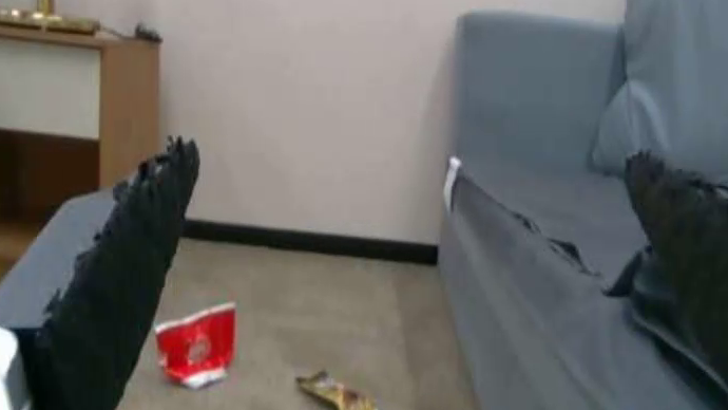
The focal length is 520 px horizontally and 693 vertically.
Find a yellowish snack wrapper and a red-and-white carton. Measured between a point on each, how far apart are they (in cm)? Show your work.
Yellowish snack wrapper: at (344, 408), depth ≈ 88.3 cm
Red-and-white carton: at (198, 345), depth ≈ 94.8 cm
Gap across the image ≈ 28.0 cm
Depth gap = 94.8 - 88.3 = 6.5 cm
Distance = √(gap across the image² + depth gap²) = √(28.0² + 6.5²) = 28.7 cm
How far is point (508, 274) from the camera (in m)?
0.757
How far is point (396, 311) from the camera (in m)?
1.281
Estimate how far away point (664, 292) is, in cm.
46.5
